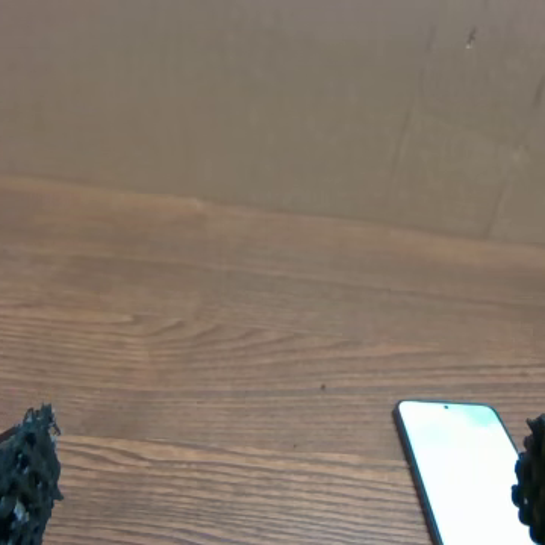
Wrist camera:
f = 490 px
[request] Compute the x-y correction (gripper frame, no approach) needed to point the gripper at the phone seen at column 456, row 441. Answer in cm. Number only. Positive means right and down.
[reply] 10.6, 16.7
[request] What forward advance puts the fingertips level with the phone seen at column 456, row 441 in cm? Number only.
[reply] 16.9
